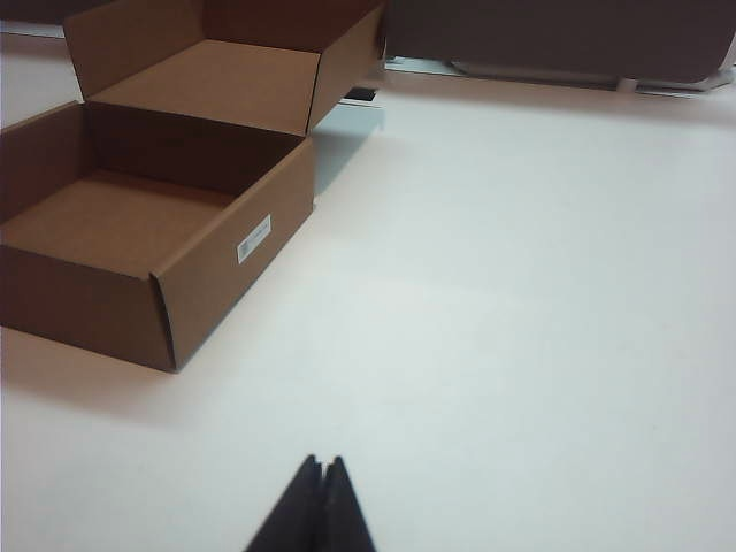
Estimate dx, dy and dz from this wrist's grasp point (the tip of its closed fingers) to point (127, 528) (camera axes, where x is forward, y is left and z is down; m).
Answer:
(0.109, 0.088, 0.062)

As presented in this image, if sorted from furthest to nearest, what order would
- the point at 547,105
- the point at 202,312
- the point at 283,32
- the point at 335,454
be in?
the point at 547,105, the point at 283,32, the point at 202,312, the point at 335,454

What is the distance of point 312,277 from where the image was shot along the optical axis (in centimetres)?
33.8

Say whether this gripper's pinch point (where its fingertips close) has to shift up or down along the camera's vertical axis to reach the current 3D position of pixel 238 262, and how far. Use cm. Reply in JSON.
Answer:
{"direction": "up", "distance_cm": 4.4}

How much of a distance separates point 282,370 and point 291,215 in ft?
0.408

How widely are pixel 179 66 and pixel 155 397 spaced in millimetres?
344

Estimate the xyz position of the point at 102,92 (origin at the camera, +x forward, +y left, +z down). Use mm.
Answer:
(422, 218, -146)

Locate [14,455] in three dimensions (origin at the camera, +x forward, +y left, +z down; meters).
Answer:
(0.226, 0.156, 0.078)

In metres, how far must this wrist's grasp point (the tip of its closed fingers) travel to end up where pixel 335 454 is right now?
0.147

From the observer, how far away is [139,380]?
0.264 metres

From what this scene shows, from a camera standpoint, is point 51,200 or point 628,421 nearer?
point 628,421

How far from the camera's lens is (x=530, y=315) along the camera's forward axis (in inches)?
12.66

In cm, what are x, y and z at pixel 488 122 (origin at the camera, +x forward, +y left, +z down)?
(57.6, -12.5, -16.7)

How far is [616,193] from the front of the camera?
1.504 feet

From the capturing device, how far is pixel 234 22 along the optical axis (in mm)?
520

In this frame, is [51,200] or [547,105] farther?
[547,105]

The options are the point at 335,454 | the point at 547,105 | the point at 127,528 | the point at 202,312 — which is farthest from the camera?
the point at 547,105

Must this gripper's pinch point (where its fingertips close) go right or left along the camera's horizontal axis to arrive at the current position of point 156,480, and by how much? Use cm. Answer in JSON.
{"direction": "left", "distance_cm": 8.3}

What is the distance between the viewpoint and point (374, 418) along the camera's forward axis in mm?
254

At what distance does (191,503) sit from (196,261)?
0.108 metres

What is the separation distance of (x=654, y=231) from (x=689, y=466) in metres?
0.219

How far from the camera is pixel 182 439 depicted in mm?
238

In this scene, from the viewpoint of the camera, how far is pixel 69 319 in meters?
0.262

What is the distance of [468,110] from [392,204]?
24.4 centimetres

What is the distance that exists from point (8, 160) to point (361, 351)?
0.275 meters

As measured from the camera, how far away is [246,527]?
0.683ft

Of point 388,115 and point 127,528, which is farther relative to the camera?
point 388,115
